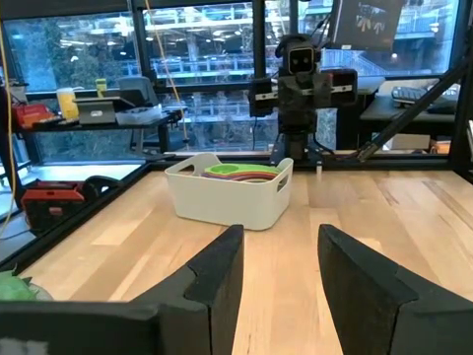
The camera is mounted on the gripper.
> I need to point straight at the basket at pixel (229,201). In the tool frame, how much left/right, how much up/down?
left by 0.044 metres, down by 0.141 metres
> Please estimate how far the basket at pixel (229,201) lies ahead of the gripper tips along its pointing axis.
0.351 metres
